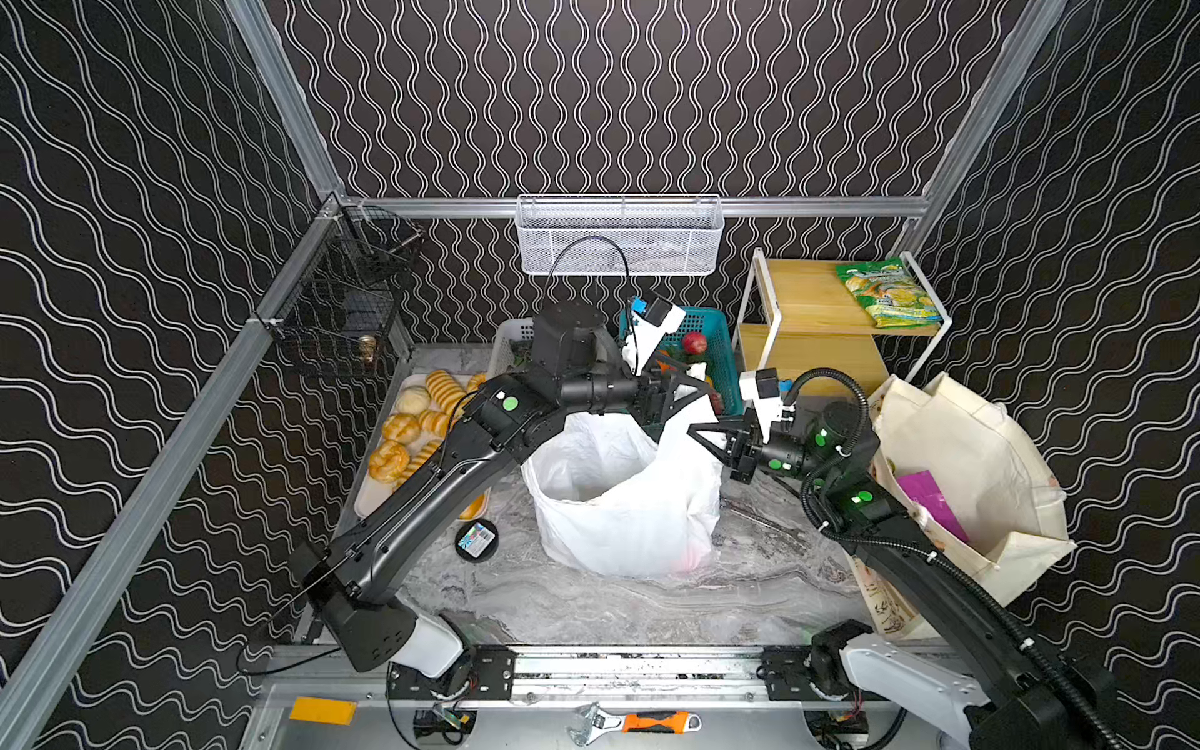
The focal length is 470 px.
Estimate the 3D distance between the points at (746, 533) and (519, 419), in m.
0.639
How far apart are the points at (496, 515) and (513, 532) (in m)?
0.054
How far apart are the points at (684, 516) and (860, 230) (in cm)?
74.8
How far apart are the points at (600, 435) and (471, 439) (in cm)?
36.5
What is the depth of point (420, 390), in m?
1.097
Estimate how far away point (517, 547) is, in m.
0.899
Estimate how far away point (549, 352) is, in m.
0.464
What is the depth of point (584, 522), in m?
0.721
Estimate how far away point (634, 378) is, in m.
0.540
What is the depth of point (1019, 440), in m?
0.739
